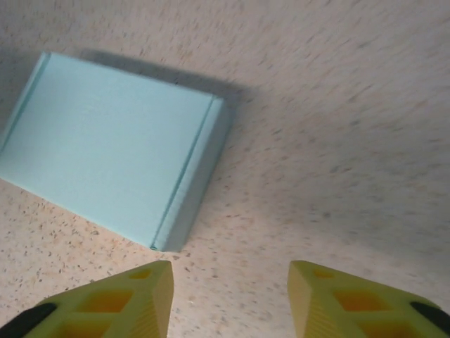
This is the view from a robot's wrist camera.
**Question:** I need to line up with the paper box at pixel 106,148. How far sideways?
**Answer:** 8.2 centimeters to the left

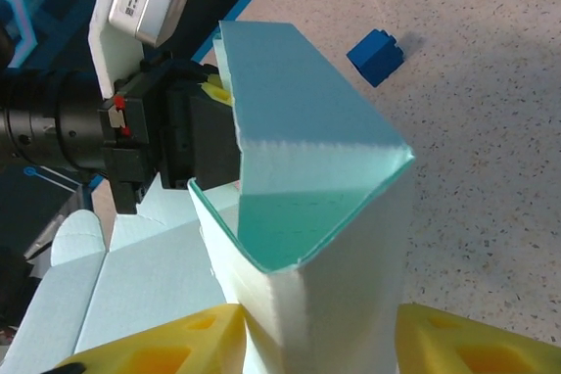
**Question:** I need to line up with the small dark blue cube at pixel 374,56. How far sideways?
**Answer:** 5.3 centimeters to the right

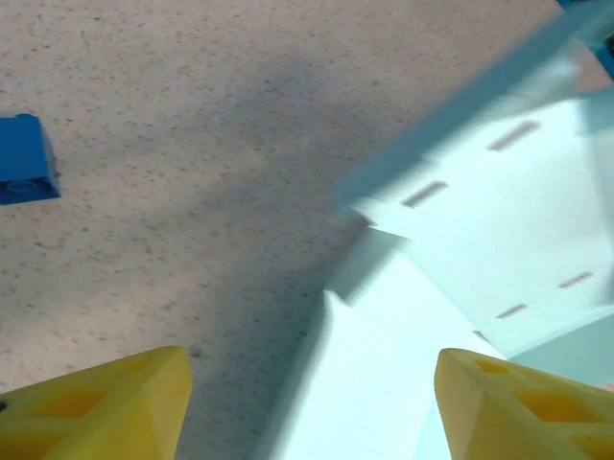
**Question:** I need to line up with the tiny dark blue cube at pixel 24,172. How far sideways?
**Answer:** 15.7 centimeters to the left

